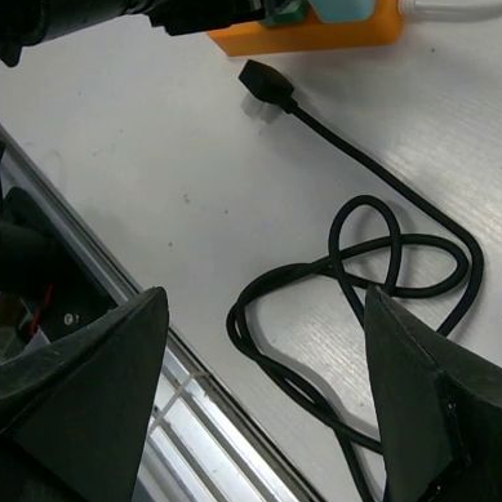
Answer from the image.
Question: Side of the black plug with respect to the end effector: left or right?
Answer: left

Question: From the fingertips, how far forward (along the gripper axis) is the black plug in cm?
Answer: 25.1 centimeters

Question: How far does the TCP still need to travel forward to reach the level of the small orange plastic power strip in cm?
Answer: 30.5 centimeters

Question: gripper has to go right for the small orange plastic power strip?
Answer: no

